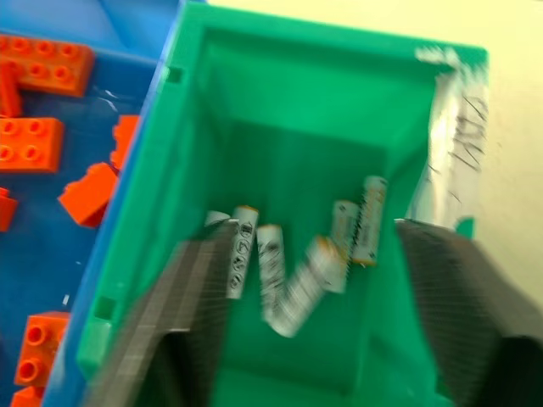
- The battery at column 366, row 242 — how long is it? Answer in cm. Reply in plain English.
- The real-world length of the battery at column 366, row 242 comes to approximately 5.1 cm.
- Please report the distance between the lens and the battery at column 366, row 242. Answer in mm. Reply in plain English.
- In this image, the depth of the battery at column 366, row 242 is roughly 185 mm.
